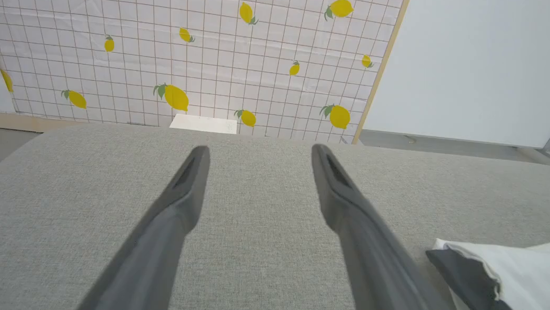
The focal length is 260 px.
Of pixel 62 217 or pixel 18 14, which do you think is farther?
pixel 18 14

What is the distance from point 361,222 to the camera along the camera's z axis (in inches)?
3.51

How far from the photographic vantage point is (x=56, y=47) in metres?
0.722

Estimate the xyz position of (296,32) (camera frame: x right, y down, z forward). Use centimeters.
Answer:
(6.6, -38.4, 79.5)

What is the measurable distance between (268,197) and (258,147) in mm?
116

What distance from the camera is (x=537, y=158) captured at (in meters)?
1.443

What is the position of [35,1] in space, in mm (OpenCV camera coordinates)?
(-700, -447, 642)

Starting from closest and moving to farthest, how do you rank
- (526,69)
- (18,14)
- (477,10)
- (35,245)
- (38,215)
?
(35,245), (38,215), (18,14), (477,10), (526,69)

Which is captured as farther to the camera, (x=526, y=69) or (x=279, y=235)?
(x=526, y=69)

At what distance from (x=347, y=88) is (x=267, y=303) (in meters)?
0.836

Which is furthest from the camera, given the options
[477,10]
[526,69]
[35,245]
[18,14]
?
[526,69]

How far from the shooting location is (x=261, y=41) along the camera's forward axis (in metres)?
0.796

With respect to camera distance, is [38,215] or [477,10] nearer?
[38,215]

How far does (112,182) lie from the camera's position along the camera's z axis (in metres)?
0.283

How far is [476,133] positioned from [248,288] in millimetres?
1515

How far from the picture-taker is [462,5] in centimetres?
98.0

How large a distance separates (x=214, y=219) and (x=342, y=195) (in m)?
0.193

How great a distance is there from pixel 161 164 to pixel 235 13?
60.5 centimetres

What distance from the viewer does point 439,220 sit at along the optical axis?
1.052ft

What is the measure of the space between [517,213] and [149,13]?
919mm

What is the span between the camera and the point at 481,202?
0.370 m

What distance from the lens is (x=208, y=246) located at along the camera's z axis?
236 millimetres

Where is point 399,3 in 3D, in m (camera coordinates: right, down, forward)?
(0.379, -0.462, 0.786)
